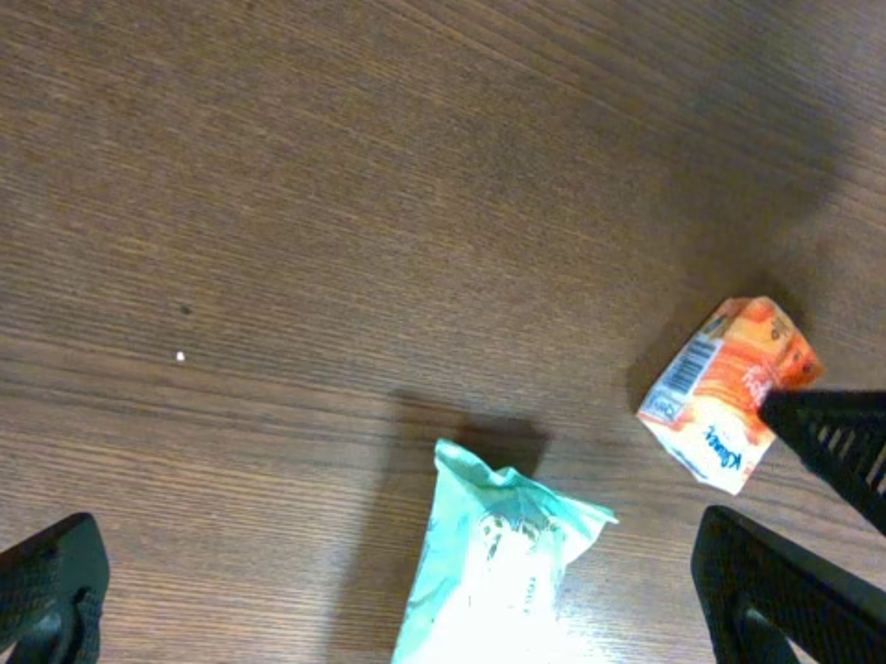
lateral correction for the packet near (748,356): right
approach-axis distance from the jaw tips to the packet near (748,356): 15.8 cm
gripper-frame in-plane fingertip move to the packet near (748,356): 15.0 cm to the right, 5.1 cm down
